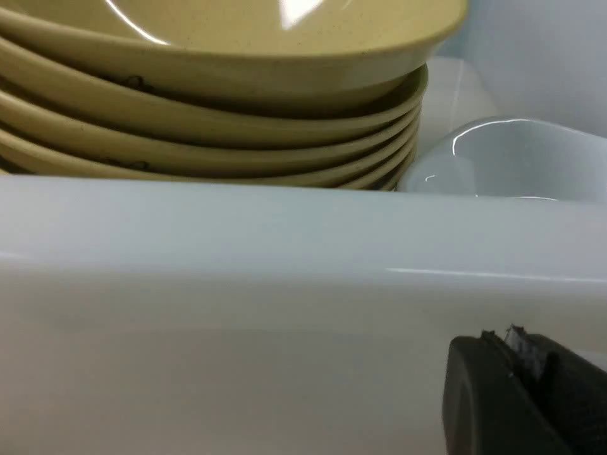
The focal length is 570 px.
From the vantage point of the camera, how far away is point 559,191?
25.2cm

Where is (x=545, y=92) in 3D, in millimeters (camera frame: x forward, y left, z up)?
(422, -175, 98)

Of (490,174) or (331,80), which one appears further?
(490,174)

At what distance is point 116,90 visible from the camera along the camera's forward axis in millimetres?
154

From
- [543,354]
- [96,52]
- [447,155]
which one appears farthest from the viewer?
[447,155]

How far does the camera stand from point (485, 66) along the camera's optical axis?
1.757ft

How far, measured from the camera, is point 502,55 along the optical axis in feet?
1.649

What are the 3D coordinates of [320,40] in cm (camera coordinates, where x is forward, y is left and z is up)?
(30.3, -0.9, 9.9)

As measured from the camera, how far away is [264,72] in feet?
0.519

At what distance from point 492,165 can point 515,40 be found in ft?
0.911

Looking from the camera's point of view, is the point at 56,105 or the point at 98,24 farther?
the point at 98,24

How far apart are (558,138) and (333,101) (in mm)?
133

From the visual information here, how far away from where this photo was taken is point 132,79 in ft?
0.515

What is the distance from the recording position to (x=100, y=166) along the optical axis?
0.542 feet

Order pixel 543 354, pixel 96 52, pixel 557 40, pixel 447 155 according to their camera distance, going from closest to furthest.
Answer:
pixel 543 354
pixel 96 52
pixel 447 155
pixel 557 40

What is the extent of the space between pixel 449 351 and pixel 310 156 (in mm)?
83

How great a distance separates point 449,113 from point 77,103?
375 mm

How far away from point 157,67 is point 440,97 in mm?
396

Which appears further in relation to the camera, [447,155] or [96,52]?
[447,155]

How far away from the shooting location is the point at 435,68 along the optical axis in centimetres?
55.5

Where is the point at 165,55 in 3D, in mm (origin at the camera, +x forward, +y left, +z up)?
(150, 36, 45)

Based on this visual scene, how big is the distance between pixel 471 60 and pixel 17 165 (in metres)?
0.487

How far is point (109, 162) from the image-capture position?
0.555ft
